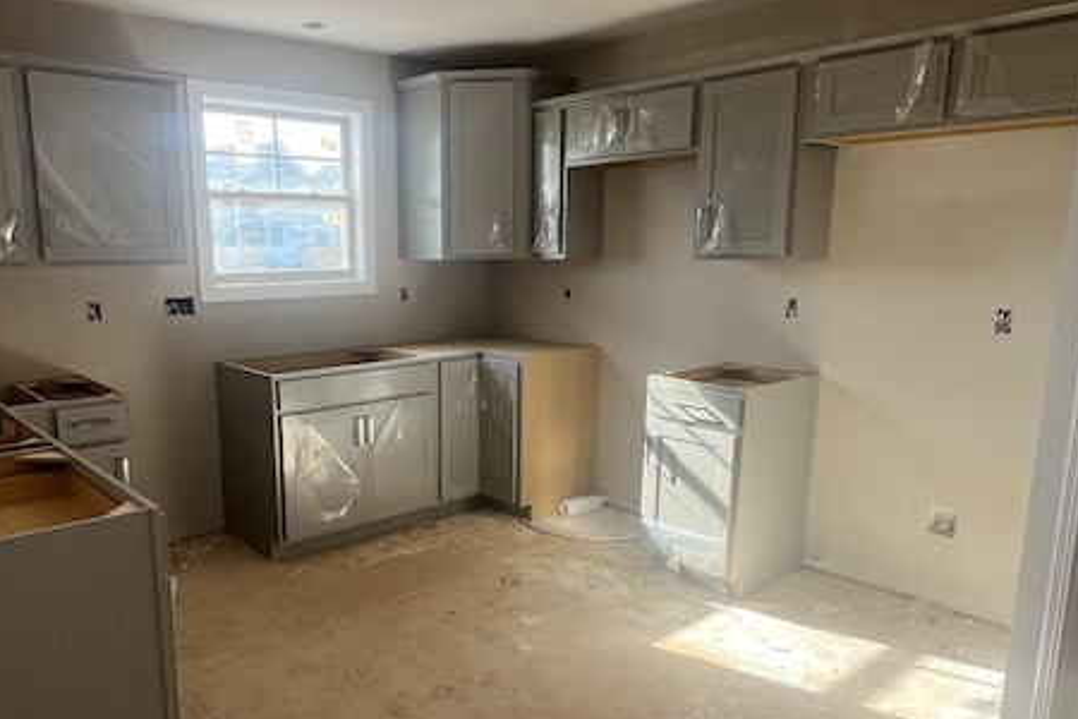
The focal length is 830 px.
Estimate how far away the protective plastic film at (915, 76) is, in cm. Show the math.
Edge pixels: (925, 40), (907, 123)
Real size ≈ 30.4 cm
Size in the image = √((925 - 907)² + (123 - 40)²) = 85 px
Depth = focal length × real size / size in the image = 830 × 30.4 / 85 = 296.8 cm
